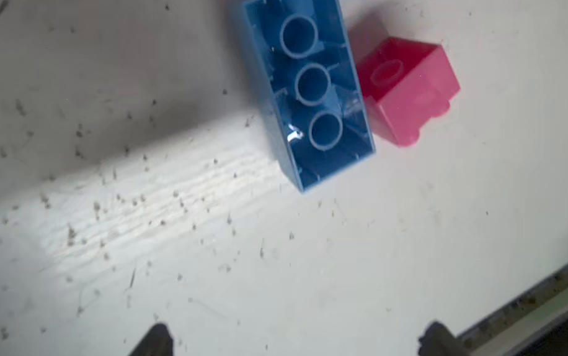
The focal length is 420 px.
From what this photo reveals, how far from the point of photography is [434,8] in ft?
0.549

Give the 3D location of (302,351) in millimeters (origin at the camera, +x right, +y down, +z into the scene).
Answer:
(9, 72, 205)

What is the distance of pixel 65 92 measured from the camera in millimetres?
130

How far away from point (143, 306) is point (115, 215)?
0.037 m

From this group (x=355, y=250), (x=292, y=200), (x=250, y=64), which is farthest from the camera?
(x=355, y=250)

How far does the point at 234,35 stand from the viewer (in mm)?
142

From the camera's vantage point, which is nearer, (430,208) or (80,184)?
(80,184)

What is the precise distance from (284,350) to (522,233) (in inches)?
5.69

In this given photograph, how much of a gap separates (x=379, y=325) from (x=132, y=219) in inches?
5.17

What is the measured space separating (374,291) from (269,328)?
0.174ft

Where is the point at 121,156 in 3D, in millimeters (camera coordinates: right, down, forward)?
(-55, -8, 143)

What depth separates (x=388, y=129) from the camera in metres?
0.143

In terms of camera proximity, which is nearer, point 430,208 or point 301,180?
point 301,180

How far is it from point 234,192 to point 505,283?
0.173 metres

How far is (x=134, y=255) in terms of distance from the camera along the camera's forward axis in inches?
6.21

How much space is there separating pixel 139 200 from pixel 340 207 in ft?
0.271

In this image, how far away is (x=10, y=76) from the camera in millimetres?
123

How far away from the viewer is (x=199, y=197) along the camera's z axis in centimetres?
15.9

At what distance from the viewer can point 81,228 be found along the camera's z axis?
0.483 feet

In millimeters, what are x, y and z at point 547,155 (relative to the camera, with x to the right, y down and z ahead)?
(143, -12, 225)

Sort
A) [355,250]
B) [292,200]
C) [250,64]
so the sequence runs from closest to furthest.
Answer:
[250,64]
[292,200]
[355,250]

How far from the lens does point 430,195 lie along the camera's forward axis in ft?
0.663
